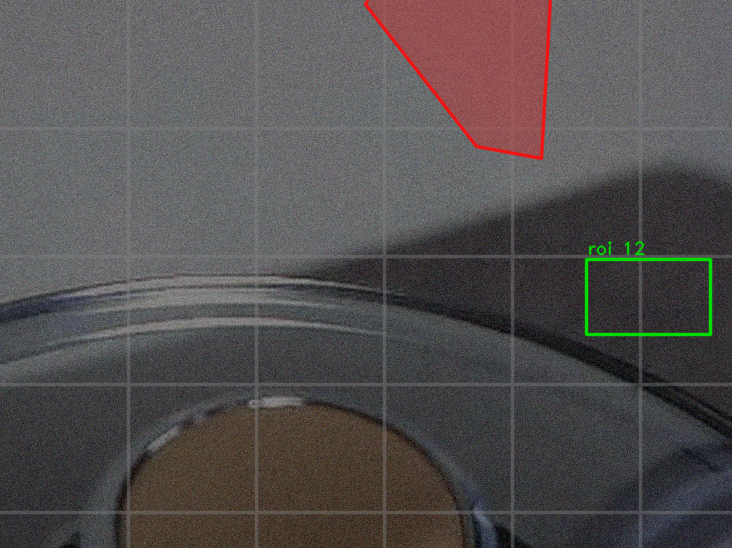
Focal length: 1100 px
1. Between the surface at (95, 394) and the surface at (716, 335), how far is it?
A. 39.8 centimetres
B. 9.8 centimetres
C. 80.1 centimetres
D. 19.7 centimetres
C
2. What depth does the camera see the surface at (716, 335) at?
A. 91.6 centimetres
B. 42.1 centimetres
A
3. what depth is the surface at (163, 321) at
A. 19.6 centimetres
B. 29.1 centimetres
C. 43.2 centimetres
A
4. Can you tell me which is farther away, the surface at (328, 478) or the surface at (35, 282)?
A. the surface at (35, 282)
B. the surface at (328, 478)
A
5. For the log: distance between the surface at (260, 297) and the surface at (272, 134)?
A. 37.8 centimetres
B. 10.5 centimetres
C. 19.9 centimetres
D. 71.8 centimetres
D
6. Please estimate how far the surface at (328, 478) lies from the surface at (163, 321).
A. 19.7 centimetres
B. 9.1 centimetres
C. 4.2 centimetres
B
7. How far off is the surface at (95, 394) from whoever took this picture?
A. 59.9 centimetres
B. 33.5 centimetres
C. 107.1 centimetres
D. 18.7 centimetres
D
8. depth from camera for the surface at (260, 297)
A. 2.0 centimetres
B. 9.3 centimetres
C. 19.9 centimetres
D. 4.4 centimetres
C
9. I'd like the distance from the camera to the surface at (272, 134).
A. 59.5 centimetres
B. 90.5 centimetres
B
